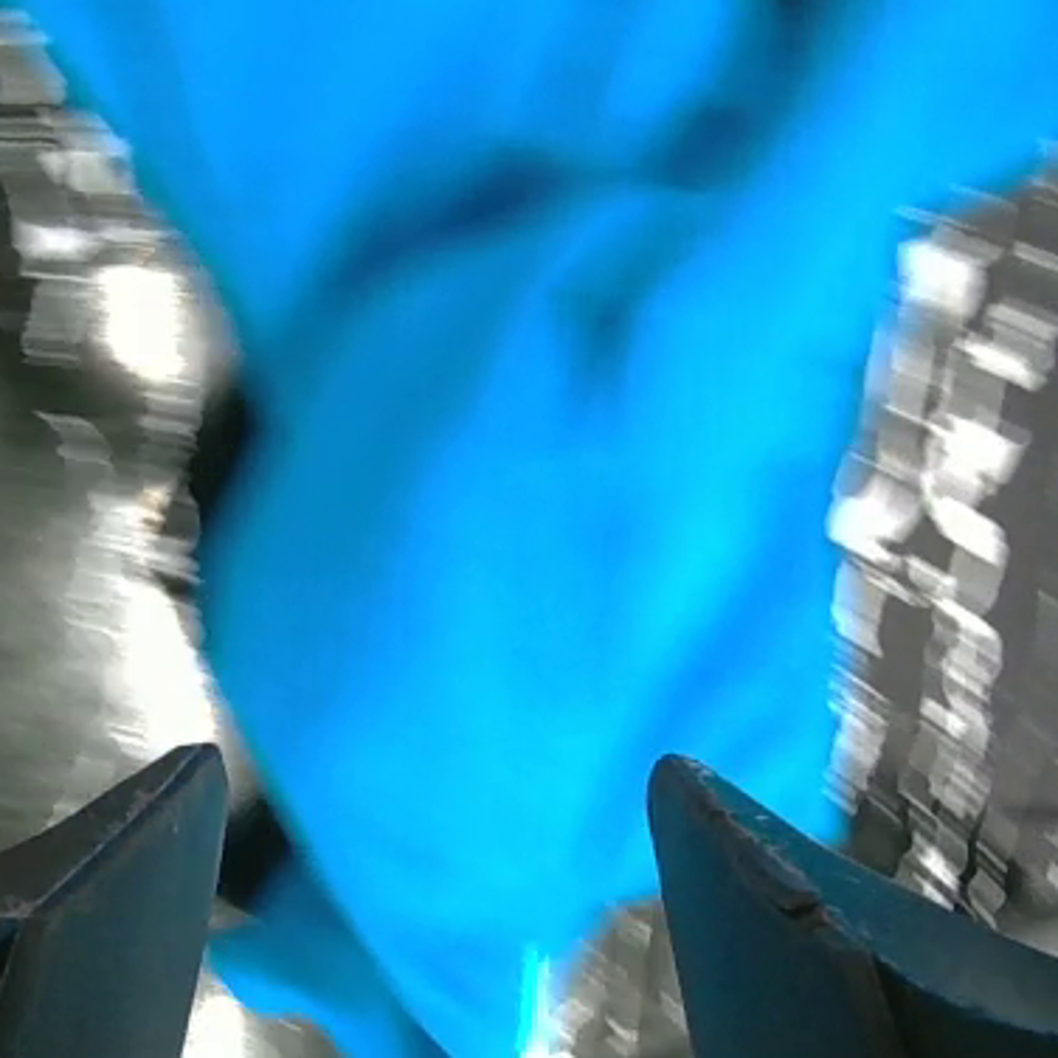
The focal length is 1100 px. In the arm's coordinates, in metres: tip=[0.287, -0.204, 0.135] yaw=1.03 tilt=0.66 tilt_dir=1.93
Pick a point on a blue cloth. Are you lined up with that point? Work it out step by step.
Blue cloth: pixel (544, 223)
Spot straight below the gripper: (265, 602)
Gap right in the picture ≈ 0.062 m
Gap up in the picture ≈ 0.071 m
Picture right, in the arm's axes = (cos(yaw), sin(yaw)) = (cos(1.03), sin(1.03)) = (0.515, 0.857)
Picture up, in the arm's axes = (-sin(yaw), cos(yaw)) = (-0.857, 0.515)
Move = gap right * picture right + gap up * picture up = 0.062 * (0.515, 0.857) + 0.071 * (-0.857, 0.515) = (-0.029, 0.090) m
Target = tip + move = (0.287, -0.204) + (-0.029, 0.090) = (0.258, -0.114) m
Length of the move = sqrt((-0.029)^2 + 0.090^2) = 0.095 m
Lined up (within 0.02 m)? 0.095 >= 0.02, so no
